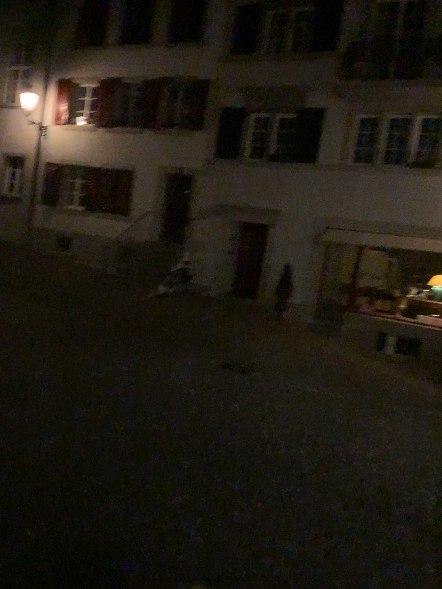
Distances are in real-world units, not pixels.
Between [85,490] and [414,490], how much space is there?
9.40ft

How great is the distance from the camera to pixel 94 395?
15.3 feet

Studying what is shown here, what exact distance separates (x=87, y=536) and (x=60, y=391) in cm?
211

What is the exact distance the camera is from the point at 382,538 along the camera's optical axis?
328 centimetres

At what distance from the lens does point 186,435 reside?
169 inches

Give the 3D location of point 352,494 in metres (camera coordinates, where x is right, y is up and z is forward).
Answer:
(1.04, -1.63, 3.87)

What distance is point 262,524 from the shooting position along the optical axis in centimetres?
310

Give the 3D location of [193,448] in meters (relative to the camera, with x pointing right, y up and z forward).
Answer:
(-0.22, -1.33, 4.05)

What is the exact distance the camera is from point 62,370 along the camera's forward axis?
4973 millimetres

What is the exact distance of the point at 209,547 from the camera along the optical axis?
2764 mm

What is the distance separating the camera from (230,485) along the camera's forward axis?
11.6 ft

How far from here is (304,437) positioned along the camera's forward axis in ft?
16.1

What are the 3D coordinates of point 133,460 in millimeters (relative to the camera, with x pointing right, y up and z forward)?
(-635, -1262, 3598)

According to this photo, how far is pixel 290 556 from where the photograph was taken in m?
2.84
